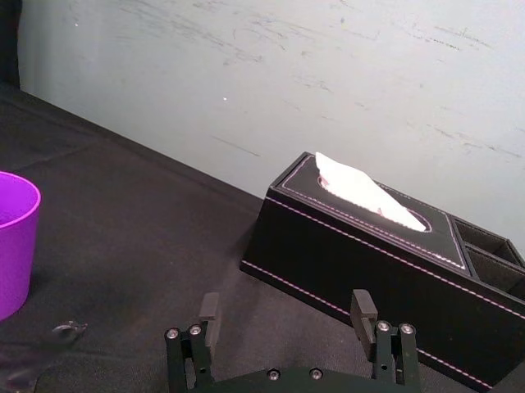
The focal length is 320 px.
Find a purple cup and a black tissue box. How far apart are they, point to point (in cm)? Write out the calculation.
Purple cup: at (12, 237), depth ≈ 17.3 cm
Black tissue box: at (369, 246), depth ≈ 25.6 cm
Difference in the image plane ≈ 22.0 cm
Depth difference = 25.6 − 17.3 = 8.3 cm
Total distance = √(difference in the image plane² + depth difference²) = √(22.0² + 8.3²) = 23.5 cm
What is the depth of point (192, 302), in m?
0.264
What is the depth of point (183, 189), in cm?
40.5
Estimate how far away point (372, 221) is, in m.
0.273
